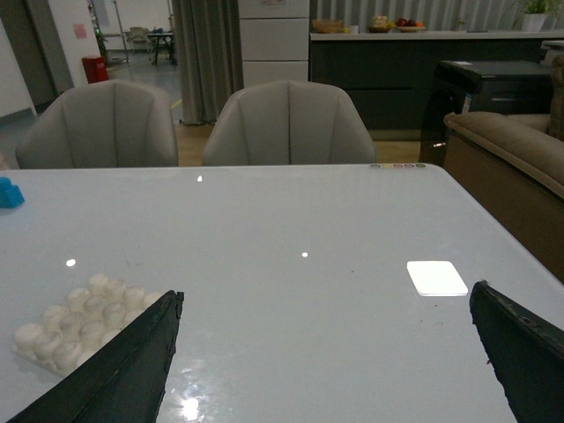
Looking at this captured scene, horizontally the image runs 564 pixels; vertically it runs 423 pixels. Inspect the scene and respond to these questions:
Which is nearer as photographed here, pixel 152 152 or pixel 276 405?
pixel 276 405

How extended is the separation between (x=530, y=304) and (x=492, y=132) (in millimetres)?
945

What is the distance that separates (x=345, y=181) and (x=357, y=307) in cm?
40.4

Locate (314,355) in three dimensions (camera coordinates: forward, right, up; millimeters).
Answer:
(401, 36, -160)

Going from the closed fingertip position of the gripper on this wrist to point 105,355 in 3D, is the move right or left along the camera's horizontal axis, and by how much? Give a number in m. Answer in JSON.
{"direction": "left", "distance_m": 0.045}

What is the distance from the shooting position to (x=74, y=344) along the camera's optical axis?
0.372 metres

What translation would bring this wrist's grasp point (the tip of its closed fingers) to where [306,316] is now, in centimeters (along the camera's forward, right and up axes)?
(35.3, 2.3, -10.8)

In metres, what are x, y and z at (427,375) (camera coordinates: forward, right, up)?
(0.377, 0.158, -0.174)

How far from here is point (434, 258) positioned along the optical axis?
55.6cm

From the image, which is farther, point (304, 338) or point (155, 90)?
point (155, 90)

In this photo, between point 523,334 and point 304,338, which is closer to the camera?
point 523,334

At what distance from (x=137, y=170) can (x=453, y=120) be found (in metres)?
1.232

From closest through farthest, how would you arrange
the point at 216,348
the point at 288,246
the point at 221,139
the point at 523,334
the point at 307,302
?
the point at 523,334 < the point at 216,348 < the point at 307,302 < the point at 288,246 < the point at 221,139

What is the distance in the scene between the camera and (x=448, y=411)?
343mm

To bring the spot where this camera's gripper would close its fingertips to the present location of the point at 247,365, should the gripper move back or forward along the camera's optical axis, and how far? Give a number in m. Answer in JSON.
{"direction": "forward", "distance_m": 0.290}

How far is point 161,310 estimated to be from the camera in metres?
0.088

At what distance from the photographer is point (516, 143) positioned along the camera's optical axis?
111.7cm

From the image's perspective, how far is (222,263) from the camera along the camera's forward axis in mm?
553

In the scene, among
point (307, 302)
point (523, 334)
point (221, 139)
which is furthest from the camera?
point (221, 139)

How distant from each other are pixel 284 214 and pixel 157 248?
241 millimetres

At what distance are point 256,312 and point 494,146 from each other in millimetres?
1115

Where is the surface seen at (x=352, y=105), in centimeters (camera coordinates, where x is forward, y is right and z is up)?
(95.3, 19.2, 30.0)

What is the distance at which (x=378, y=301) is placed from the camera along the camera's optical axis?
476 millimetres

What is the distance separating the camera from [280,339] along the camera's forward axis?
1.381ft

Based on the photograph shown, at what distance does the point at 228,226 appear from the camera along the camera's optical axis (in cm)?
65.0

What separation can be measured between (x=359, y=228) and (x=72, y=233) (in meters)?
0.521

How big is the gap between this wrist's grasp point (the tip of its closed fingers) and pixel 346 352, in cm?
34.1
